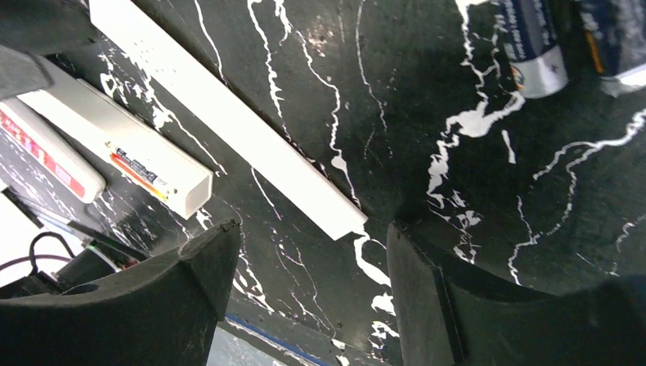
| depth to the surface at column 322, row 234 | 18.5 cm |
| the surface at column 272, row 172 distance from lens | 16.9 cm |
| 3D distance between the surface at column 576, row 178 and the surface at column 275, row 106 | 10.6 cm |
